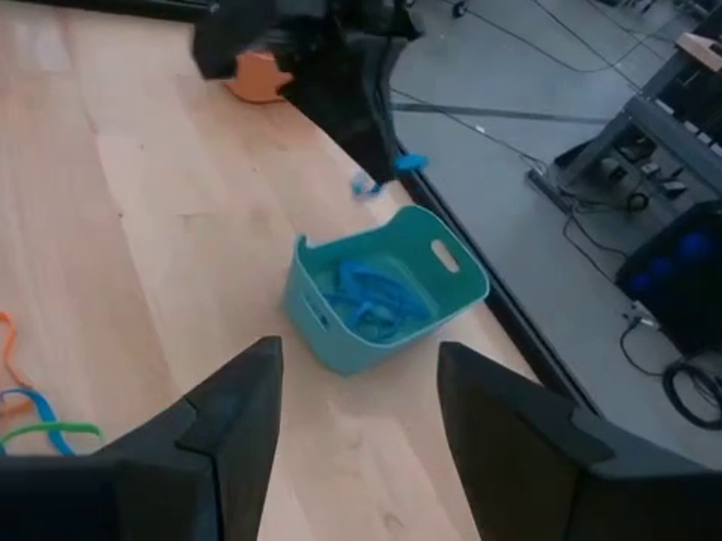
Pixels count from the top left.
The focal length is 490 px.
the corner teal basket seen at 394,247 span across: 9.9 centimetres
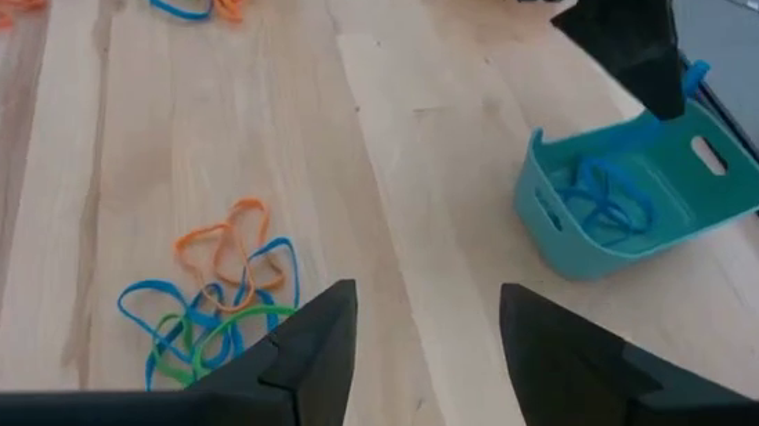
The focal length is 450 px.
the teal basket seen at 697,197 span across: 9.9 centimetres
